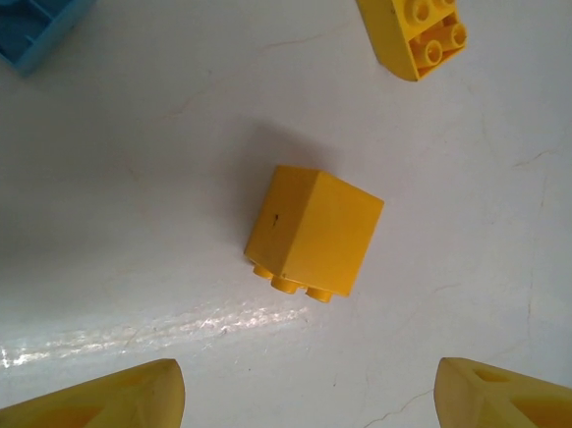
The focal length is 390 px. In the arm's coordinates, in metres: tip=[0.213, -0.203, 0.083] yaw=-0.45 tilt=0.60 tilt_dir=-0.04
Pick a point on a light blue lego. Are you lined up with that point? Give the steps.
Light blue lego: at (31, 29)
Where the gripper would land if lowered vertically: (215, 294)
Error right in the picture ≈ -0.047 m
Error up in the picture ≈ 0.083 m
Picture right, in the arm's axes = (cos(yaw), sin(yaw)) = (cos(-0.45), sin(-0.45)) = (0.900, -0.435)
Picture up, in the arm's axes = (-sin(yaw), cos(yaw)) = (0.435, 0.900)
Move = error right × picture right + error up × picture up = -0.047 × (0.900, -0.435) + 0.083 × (0.435, 0.900) = (-0.006, 0.095) m
Target = tip + move = (0.213, -0.203) + (-0.006, 0.095) = (0.207, -0.108) m
Length of the move = √((-0.006)² + 0.095²) = 0.095 m
Lined up (within 0.02 m)? 0.095 ≥ 0.02, so no
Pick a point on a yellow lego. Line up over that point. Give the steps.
Yellow lego: at (314, 232)
Where the gripper would land if lowered vertically: (215, 294)
Error right in the picture ≈ 0.025 m
Error up in the picture ≈ 0.026 m
Picture right, in the arm's axes = (cos(yaw), sin(yaw)) = (cos(-0.45), sin(-0.45)) = (0.900, -0.435)
Picture up, in the arm's axes = (-sin(yaw), cos(yaw)) = (0.435, 0.900)
Move = error right × picture right + error up × picture up = 0.025 × (0.900, -0.435) + 0.026 × (0.435, 0.900) = (0.034, 0.013) m
Target = tip + move = (0.213, -0.203) + (0.034, 0.013) = (0.247, -0.190) m
Length of the move = √(0.034² + 0.013²) = 0.036 m
Already lined up (within 0.02 m)? 0.036 ≥ 0.02, so no
